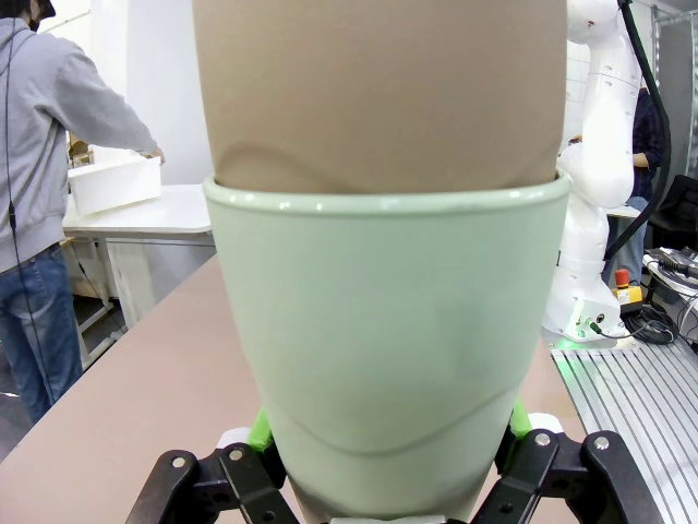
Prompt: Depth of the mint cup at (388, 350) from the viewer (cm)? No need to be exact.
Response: I'd say 6 centimetres.

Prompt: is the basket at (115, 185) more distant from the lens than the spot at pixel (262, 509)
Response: yes

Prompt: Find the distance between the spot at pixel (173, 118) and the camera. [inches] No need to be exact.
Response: Estimated at 81 inches.

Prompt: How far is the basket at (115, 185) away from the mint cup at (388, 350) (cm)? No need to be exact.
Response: roughly 143 centimetres

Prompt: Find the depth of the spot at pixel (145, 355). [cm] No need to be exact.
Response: About 47 centimetres from the camera.

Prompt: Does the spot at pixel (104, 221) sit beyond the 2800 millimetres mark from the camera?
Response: no

